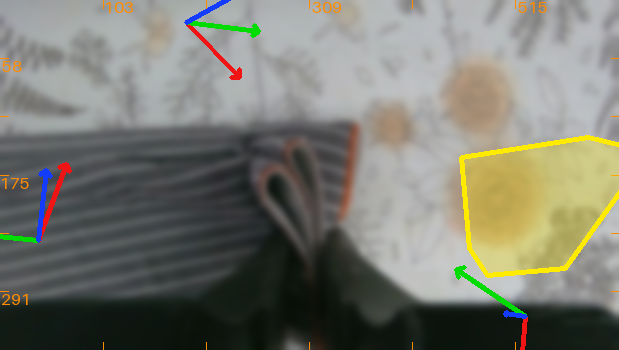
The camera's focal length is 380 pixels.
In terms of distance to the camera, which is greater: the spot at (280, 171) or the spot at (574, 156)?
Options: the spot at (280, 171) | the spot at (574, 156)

the spot at (574, 156)

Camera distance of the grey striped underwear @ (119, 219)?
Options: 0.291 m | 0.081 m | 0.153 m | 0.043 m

0.153 m

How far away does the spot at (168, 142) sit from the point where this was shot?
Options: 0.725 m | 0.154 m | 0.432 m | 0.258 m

0.154 m

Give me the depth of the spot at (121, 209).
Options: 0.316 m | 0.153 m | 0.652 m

0.153 m

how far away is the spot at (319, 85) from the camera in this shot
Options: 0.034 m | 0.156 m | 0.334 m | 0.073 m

0.156 m

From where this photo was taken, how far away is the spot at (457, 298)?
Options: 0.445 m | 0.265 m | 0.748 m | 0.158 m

0.158 m

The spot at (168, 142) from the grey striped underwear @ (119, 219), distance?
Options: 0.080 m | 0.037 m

0.037 m

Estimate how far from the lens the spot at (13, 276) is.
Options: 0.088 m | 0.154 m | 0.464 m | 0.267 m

0.154 m

